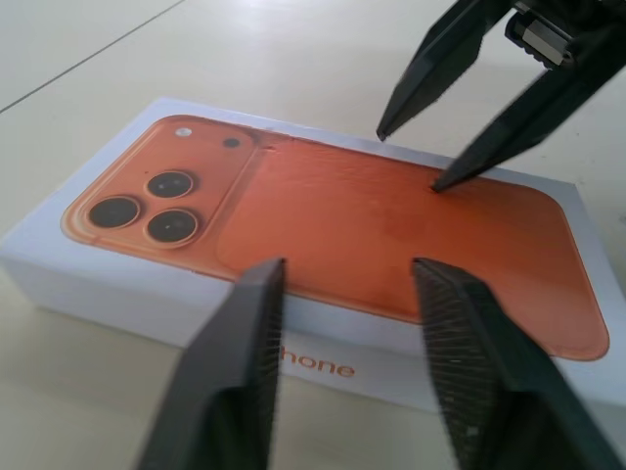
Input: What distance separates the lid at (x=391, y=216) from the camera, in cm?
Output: 13.4cm or so.
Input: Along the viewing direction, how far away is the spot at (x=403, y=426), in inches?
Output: The depth is 4.0in.
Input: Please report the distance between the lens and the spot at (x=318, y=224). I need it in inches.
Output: 5.1in from the camera.
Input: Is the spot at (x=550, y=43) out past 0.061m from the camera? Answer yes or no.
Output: Yes
